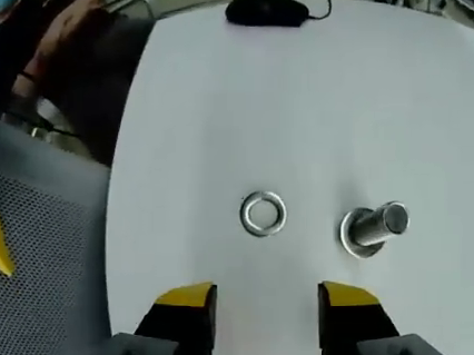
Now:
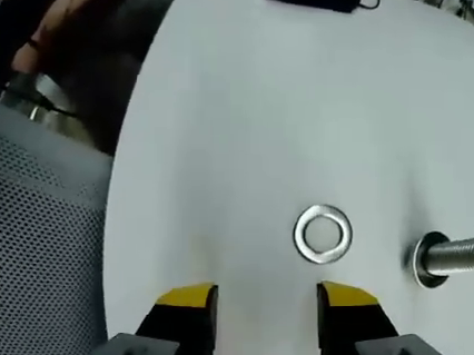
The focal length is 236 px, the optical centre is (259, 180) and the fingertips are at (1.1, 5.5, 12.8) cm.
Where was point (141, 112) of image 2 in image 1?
[132, 129]
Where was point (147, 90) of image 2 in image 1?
[135, 111]
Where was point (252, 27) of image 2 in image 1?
[213, 51]
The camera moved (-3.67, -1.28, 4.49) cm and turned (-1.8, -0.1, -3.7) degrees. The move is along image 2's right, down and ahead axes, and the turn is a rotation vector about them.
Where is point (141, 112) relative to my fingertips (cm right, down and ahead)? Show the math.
Same point in image 1: (132, 129)
Lens distortion: too large to triangulate
Estimated depth ≈ 17.3 cm
Right of the camera ≈ -9.8 cm
Down from the camera ≈ -5.6 cm
From the fingertips = (right, down, depth) - fingertips = (-9.8, -5.6, 17.3) - (1.1, 5.5, 12.8) = (-10.9, -11.1, 4.5) cm
Between the fingers? no
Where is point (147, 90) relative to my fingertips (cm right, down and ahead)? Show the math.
Same point in image 1: (135, 111)
Lens distortion: too large to triangulate
Estimated depth ≈ 18.0 cm
Right of the camera ≈ -9.9 cm
Down from the camera ≈ -7.9 cm
From the fingertips = (right, down, depth) - fingertips = (-9.9, -7.9, 18.0) - (1.1, 5.5, 12.8) = (-11.0, -13.4, 5.2) cm
Between the fingers? no
